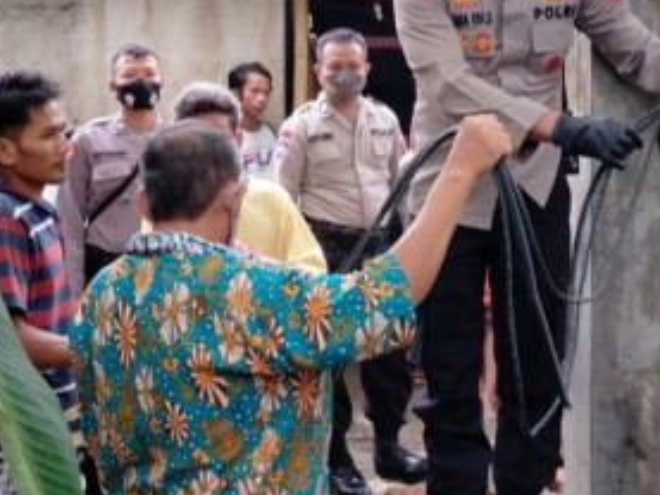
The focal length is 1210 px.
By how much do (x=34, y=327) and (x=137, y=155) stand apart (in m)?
2.07

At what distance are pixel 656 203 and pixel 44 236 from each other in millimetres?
1637

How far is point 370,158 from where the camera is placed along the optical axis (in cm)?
552

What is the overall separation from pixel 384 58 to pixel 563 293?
772 centimetres

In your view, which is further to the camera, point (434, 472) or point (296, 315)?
point (434, 472)

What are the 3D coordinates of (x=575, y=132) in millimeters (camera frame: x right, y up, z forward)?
(532, 251, 2587)

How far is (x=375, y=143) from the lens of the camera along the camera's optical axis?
18.2 ft

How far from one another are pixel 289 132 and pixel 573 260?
2624 millimetres

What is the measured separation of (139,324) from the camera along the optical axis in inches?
84.7

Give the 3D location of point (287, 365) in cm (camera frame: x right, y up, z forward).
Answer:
(-7, -20, 207)

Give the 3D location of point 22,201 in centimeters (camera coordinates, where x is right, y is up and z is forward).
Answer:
(-78, 12, 308)

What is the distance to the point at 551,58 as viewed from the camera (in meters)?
3.05

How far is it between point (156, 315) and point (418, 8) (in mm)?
1232

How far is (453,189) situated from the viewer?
2.17 meters

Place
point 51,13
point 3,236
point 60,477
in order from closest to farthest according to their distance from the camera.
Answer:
point 60,477 < point 3,236 < point 51,13

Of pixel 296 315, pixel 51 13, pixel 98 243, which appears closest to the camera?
pixel 296 315

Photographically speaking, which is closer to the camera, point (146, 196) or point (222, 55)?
point (146, 196)

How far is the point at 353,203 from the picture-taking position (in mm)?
5500

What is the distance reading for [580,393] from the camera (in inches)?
134

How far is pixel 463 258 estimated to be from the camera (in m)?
3.05

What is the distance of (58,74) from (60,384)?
604cm

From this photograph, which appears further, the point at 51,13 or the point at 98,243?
the point at 51,13

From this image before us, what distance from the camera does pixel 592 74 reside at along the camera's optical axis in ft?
10.4
